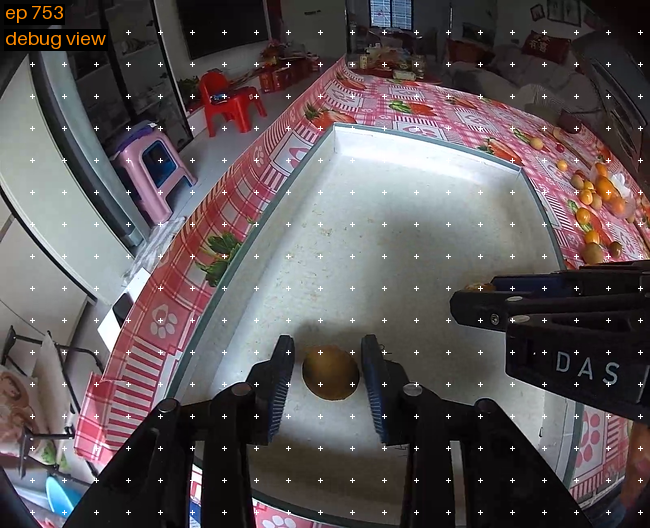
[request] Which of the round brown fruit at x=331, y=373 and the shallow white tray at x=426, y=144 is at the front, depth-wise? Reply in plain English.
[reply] Pretty sure it's the round brown fruit.
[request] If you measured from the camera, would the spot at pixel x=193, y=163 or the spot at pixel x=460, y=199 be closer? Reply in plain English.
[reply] The closer one is the spot at pixel x=460, y=199.
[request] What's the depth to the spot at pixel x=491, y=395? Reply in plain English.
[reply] Estimated at 4.3 in.
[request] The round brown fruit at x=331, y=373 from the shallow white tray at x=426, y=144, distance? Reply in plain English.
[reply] About 8.9 in, straight-line.
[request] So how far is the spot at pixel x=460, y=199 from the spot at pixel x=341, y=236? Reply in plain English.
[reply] Just about 4.8 in.
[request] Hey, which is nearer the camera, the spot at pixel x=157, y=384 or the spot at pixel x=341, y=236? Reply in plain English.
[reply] The spot at pixel x=157, y=384 is the nearer one.
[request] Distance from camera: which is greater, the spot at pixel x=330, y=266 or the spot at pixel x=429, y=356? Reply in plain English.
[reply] The spot at pixel x=330, y=266, by depth.
